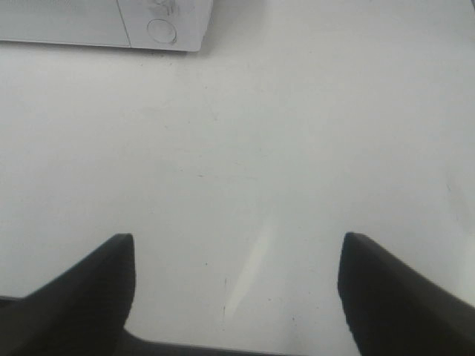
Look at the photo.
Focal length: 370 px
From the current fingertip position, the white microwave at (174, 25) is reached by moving 70 millimeters to the left, 68 millimeters up and 385 millimeters forward.
